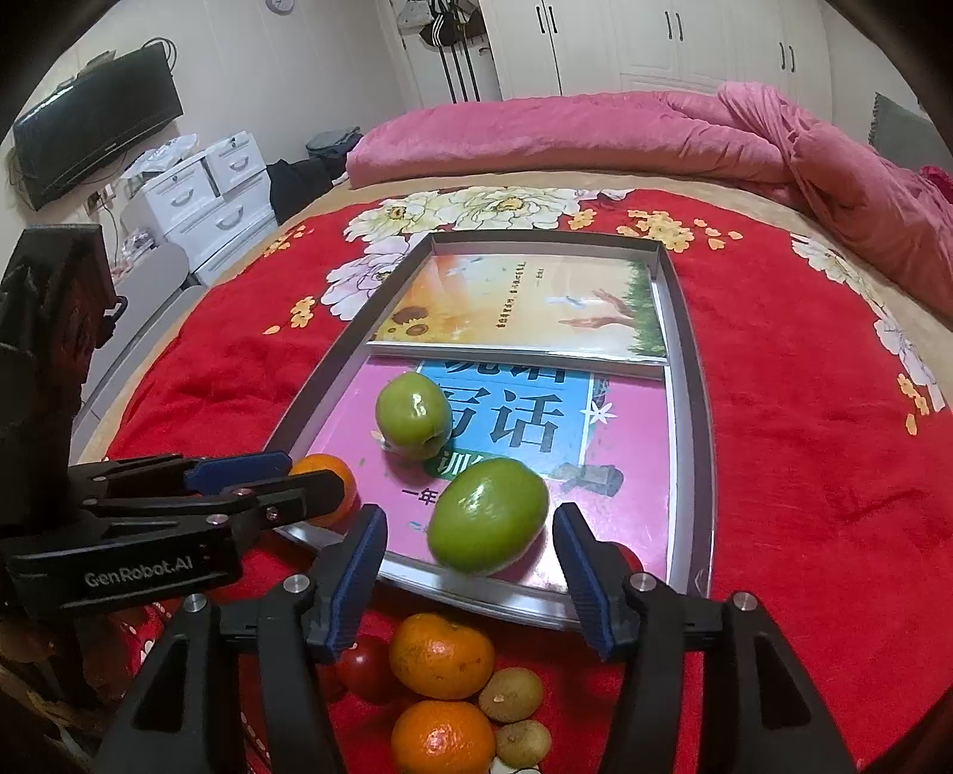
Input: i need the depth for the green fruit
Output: Roughly 13.5 cm.
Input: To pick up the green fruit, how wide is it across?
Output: Somewhere near 4.1 cm.
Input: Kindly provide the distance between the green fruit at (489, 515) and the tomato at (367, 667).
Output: Estimated: 8.6 cm.
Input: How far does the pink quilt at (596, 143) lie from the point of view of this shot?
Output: The camera is 47.7 cm from the pink quilt.
